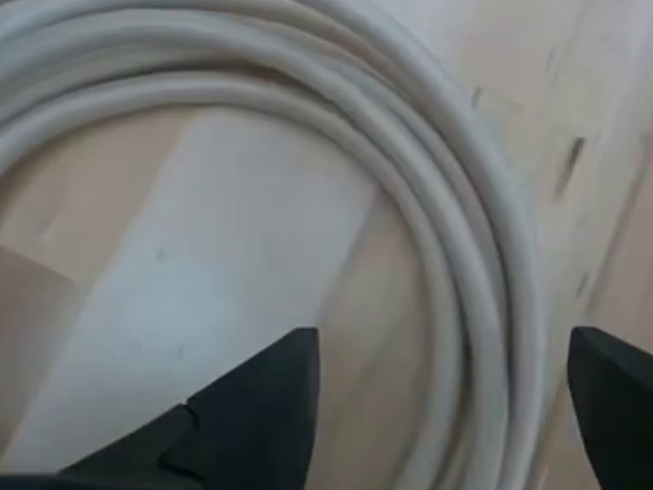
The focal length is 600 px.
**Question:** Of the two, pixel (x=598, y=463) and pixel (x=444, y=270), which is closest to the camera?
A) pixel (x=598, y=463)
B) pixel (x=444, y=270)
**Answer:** A

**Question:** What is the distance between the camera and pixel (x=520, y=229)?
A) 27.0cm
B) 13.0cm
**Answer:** B

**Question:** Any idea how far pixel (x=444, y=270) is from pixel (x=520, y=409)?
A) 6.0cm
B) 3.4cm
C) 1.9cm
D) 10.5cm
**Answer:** B

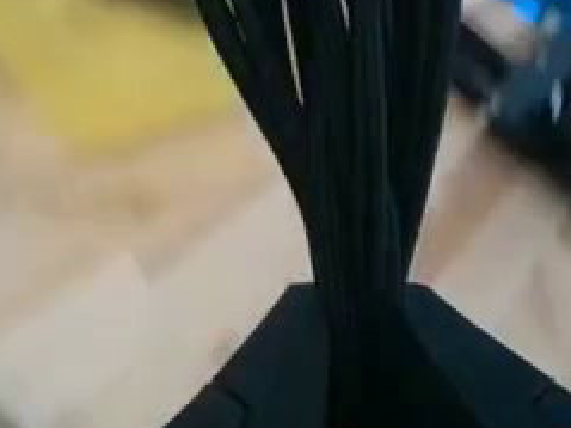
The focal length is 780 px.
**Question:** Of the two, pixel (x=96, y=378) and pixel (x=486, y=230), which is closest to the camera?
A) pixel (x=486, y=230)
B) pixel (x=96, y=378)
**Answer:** B

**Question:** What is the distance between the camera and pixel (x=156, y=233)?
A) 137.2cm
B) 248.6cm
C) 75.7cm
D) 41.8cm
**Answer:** D

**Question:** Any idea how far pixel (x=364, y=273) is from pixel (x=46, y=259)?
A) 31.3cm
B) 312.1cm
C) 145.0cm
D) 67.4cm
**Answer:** A

